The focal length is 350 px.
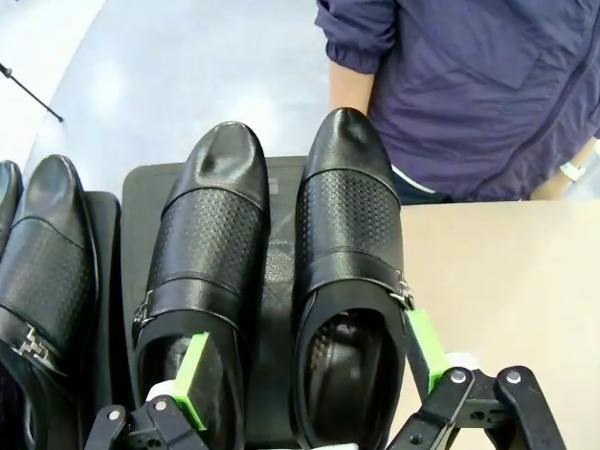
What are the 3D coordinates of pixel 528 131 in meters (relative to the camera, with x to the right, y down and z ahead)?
(0.274, -0.113, 0.342)

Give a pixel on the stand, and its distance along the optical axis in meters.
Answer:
[277,273], 0.267 meters

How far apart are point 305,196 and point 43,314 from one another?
0.204 m

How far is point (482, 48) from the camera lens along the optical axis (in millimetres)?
279

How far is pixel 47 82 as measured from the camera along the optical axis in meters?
1.340

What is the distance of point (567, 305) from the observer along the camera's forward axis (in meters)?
0.379

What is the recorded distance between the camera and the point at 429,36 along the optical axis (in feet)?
0.999

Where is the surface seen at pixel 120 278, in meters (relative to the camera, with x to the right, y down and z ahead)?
(-0.148, 0.043, 0.257)

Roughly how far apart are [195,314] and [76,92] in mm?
1712

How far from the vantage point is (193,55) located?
1.466 metres

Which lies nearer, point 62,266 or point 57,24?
point 62,266

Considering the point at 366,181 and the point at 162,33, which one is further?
the point at 162,33

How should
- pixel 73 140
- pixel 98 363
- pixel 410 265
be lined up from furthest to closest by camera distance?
pixel 73 140, pixel 410 265, pixel 98 363

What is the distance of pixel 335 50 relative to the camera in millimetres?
370

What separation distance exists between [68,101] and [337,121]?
163.8 centimetres

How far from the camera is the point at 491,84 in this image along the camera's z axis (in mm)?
307

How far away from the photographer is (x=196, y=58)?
4.771 ft

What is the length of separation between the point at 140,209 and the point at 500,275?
0.414 meters
